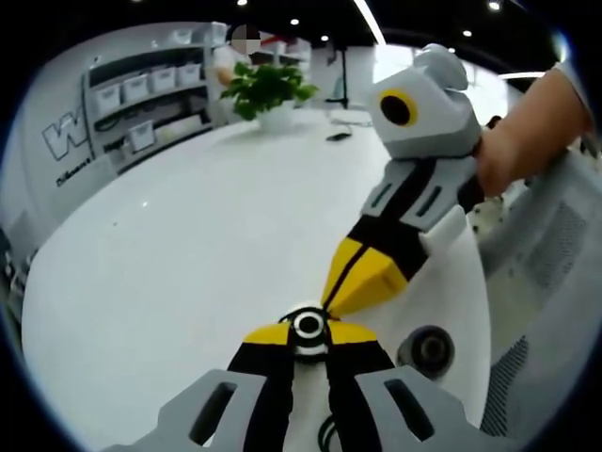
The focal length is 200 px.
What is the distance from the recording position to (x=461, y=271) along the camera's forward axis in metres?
0.166

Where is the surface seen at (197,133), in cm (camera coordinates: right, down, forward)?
(-138.0, -124.2, 203.2)

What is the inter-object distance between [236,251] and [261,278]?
49 millimetres

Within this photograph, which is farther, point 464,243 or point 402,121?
point 464,243

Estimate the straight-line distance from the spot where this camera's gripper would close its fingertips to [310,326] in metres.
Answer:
0.011

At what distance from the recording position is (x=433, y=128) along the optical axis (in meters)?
0.092

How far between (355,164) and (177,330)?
0.407m

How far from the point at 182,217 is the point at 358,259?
0.271 m

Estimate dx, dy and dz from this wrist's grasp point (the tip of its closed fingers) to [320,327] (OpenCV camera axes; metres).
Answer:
(0.006, 0.005, 0.006)

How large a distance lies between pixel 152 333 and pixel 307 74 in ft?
15.053

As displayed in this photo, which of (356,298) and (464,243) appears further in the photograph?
(464,243)

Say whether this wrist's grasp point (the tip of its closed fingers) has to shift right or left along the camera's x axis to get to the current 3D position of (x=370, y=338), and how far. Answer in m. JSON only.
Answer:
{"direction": "right", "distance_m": 0.026}

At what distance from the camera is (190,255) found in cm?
20.2

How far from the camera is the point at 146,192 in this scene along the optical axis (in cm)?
37.2

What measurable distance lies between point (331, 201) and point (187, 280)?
0.690 feet

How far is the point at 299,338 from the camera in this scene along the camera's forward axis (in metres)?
0.117

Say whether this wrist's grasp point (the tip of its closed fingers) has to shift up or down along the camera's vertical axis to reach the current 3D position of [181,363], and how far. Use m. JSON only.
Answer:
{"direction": "down", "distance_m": 0.045}

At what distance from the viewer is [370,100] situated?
11.4 cm

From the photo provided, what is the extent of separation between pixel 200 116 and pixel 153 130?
2.428 feet

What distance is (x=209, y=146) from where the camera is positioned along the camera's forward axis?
0.653 metres

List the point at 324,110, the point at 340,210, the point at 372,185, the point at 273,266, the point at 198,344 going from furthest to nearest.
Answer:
the point at 324,110 → the point at 372,185 → the point at 340,210 → the point at 273,266 → the point at 198,344

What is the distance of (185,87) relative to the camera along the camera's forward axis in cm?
143.1

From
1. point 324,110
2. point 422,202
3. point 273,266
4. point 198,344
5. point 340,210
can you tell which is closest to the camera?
point 422,202

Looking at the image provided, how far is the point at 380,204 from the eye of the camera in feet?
0.438

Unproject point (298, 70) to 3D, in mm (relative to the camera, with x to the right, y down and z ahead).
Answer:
(-30, -621, 585)

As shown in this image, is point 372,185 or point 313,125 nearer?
point 372,185

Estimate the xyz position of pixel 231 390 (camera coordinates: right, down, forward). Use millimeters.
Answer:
(-26, 56, 50)
